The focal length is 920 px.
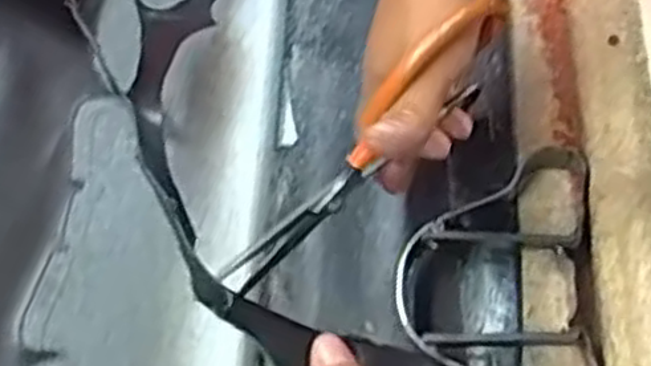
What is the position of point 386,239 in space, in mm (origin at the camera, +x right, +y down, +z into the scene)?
(36, 32, 541)

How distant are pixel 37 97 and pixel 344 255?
217 mm

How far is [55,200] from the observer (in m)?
0.549

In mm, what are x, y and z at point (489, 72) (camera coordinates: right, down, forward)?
(100, -67, 546)

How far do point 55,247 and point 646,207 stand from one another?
1.068ft

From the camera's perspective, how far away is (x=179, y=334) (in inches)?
20.09

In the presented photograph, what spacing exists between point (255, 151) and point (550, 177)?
0.561 feet

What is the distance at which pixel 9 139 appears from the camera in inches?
22.75

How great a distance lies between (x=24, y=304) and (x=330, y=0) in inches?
10.55

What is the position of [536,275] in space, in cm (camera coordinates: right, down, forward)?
(11.6, 5.0, 50.6)

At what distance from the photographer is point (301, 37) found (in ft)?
1.985

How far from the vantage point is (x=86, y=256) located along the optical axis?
0.534 metres

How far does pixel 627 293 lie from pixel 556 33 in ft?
0.570

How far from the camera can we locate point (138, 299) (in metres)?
0.522

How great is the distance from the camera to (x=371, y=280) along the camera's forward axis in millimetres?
535

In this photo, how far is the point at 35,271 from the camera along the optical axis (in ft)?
1.748

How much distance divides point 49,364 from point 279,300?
127 mm

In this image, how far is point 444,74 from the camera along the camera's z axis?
0.393 m
